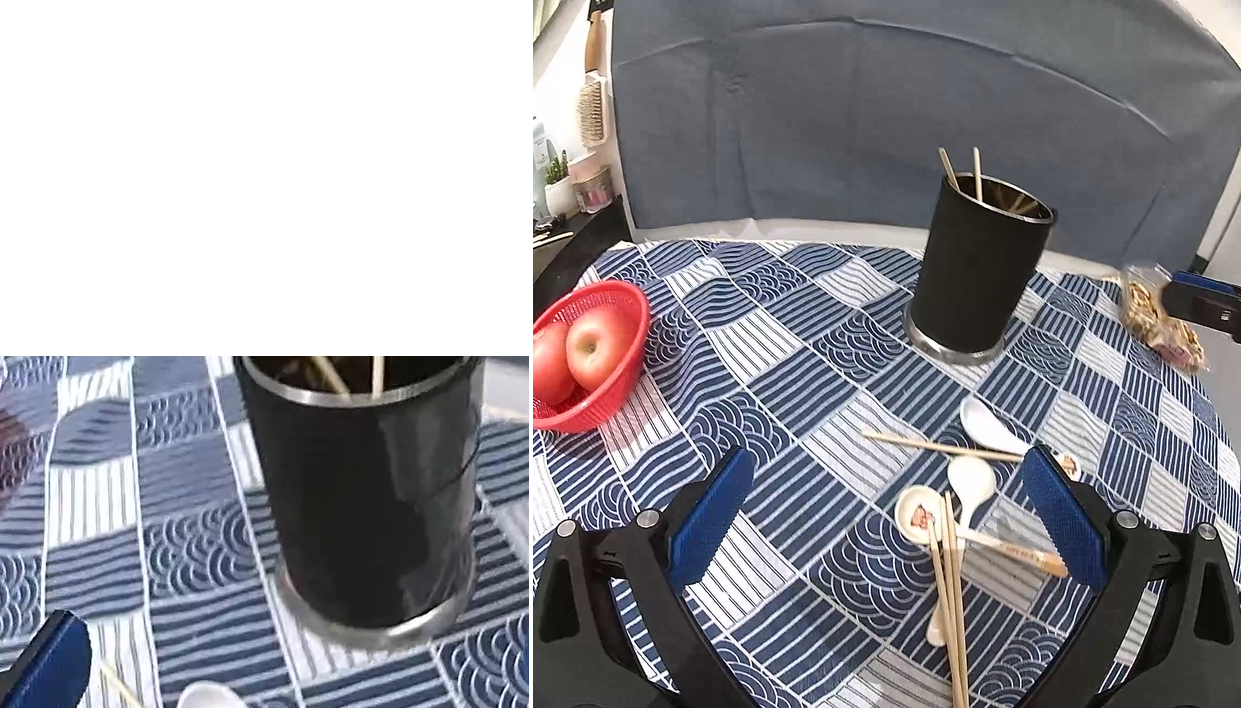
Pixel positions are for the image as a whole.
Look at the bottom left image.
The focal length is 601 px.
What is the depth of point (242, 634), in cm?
33.1
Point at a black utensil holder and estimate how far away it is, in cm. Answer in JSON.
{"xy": [366, 471], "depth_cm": 23.1}
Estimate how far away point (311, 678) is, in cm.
30.5
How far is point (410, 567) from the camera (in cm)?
27.5
